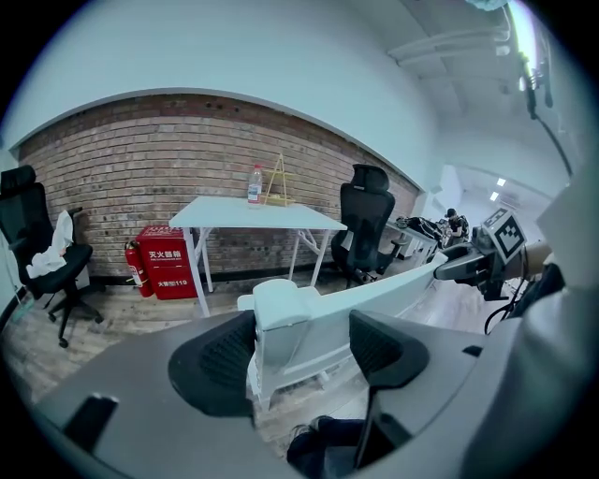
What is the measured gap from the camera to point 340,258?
121.0 centimetres

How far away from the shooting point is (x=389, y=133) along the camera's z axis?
1.166 meters

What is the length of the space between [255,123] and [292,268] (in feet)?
3.978

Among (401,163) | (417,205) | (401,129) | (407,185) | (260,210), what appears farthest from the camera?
(417,205)

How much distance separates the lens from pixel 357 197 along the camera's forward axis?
3.320 feet

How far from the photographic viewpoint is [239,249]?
3.740 feet

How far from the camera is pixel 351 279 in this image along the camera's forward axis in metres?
1.413

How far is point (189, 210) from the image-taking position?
514 mm

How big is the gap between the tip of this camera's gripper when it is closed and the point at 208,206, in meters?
0.742

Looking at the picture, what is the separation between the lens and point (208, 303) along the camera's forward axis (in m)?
0.927

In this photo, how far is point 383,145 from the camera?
3.944 feet

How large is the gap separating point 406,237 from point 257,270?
9.032 ft

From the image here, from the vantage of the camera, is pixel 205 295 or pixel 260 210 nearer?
pixel 260 210

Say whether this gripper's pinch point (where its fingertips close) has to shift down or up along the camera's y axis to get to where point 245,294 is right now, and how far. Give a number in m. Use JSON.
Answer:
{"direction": "down", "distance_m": 0.393}

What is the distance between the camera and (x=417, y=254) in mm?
3215

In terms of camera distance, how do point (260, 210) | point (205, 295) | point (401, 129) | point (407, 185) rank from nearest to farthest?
point (260, 210)
point (205, 295)
point (401, 129)
point (407, 185)

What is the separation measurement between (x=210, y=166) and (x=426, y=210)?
3.382 m

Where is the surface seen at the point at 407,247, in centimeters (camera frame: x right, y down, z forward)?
(213.1, 11.5, 245.8)

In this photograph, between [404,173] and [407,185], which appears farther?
[407,185]

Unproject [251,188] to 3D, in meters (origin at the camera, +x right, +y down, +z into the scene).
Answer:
(-0.245, -0.263, 0.654)

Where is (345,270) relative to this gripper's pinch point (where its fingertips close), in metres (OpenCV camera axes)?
(0.385, 0.204, 1.095)

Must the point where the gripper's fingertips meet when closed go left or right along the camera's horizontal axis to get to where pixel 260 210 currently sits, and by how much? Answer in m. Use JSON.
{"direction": "left", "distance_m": 0.223}

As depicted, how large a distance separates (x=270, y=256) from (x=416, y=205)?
9.156ft

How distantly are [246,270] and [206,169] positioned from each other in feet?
2.940

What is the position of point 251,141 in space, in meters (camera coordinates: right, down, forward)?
(-0.348, -0.699, 0.841)

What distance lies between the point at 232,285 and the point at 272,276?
40.4cm

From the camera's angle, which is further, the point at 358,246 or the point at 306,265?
the point at 306,265
